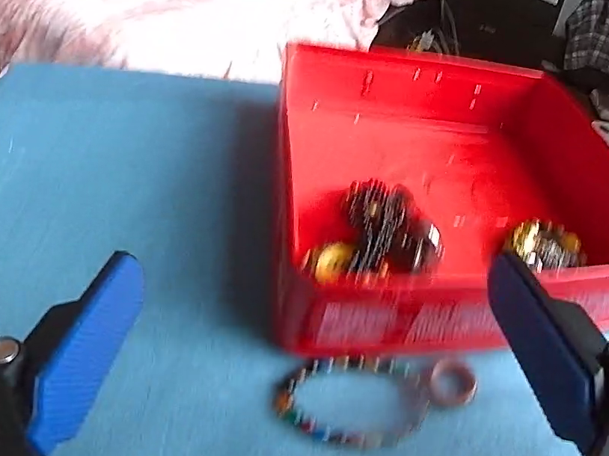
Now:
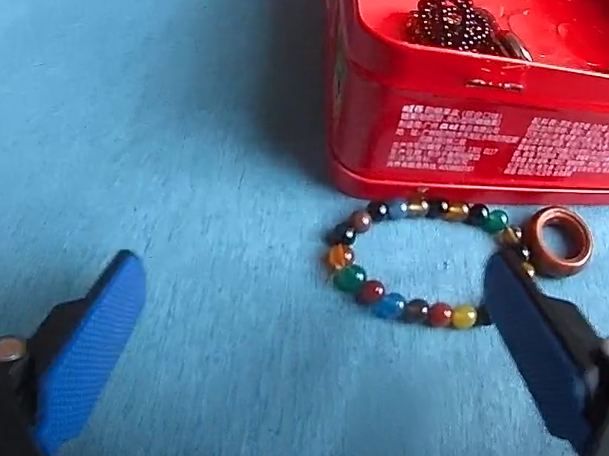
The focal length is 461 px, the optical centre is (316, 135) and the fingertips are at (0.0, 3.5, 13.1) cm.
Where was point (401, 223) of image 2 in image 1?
[329, 375]
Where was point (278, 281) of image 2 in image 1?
[238, 419]
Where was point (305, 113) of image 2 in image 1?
[256, 285]
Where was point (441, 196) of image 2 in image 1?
[360, 353]
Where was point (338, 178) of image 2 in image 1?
[281, 343]
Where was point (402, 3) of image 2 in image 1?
[338, 180]
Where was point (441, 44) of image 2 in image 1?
[363, 234]
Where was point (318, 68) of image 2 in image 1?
[268, 237]
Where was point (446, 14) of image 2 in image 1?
[368, 207]
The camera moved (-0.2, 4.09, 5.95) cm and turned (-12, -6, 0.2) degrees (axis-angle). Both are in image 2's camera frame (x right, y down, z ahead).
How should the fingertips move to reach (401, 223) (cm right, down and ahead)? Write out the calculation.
Match in image 1: (329, 375)
Lens distortion: too large to triangulate
Depth ≈ 15.9 cm
Right of the camera = (x − centre x) × depth / focal length = (401 − 316) × 15.9 / 461 = 2.9 cm
Down from the camera = (y − centre y) × depth / focal length = (223 − 135) × 15.9 / 461 = 3.0 cm
From the fingertips = (right, down, depth) − fingertips = (2.9, 3.0, 15.9) − (0.0, 3.5, 13.1) = (2.9, -0.5, 2.8) cm
Is that point where the fingertips would close? no
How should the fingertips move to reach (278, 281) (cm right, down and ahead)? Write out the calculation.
Match in image 1: (238, 419)
Lens distortion: too large to triangulate
Depth ≈ 13.9 cm
Right of the camera ≈ -1.2 cm
Down from the camera ≈ 4.6 cm
From the fingertips = (right, down, depth) − fingertips = (-1.2, 4.6, 13.9) − (0.0, 3.5, 13.1) = (-1.2, 1.1, 0.8) cm
Is that point where the fingertips would close? maybe
